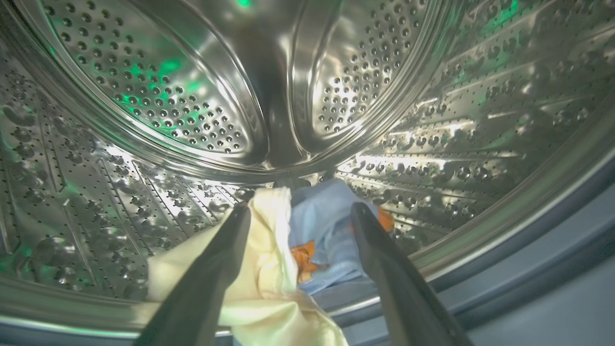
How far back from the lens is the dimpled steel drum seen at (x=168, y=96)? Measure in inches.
Approximately 12.4 in.
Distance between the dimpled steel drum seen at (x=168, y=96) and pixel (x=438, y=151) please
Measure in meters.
About 0.366 m apart.
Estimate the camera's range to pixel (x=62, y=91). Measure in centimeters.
Roughly 26.9 cm.
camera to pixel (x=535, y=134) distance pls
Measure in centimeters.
Depth: 21.5 cm.
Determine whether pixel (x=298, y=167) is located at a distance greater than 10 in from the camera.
yes
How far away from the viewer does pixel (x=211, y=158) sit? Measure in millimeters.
It's roughly 380 mm from the lens.
